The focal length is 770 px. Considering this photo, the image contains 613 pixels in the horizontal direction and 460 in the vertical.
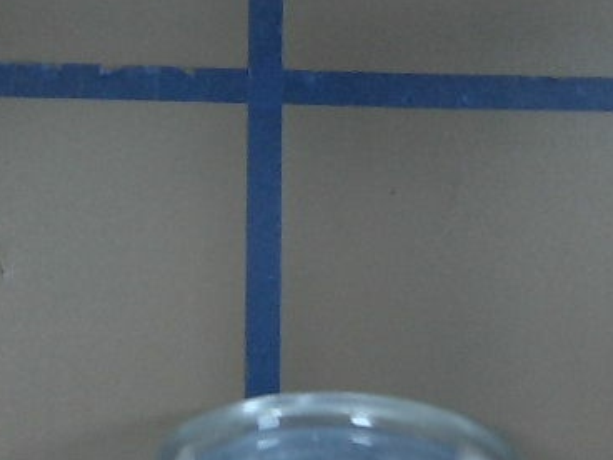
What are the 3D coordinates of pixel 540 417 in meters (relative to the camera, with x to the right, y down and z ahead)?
(0.067, 0.053, 0.222)

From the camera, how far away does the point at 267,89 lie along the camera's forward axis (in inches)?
8.54

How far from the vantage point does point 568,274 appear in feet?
0.735

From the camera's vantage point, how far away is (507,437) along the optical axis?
0.727 feet

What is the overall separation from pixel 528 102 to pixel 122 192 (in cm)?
11.8

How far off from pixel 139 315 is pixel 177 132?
5.2 cm

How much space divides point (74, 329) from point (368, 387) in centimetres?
8.3

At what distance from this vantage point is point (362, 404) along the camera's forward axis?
218 millimetres

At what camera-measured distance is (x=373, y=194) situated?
8.63 inches

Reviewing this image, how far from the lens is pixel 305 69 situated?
0.218m

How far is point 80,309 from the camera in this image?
0.211 m

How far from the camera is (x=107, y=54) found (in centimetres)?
21.3

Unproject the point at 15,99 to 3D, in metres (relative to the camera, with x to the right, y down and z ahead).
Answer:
(-0.080, -0.036, 0.211)

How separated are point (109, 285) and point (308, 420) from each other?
6.7 cm

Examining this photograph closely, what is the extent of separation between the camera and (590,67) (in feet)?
0.740

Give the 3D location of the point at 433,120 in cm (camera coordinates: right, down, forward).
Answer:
(3.6, -3.1, 22.1)

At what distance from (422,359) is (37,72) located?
13.4cm

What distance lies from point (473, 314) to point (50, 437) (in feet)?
0.402
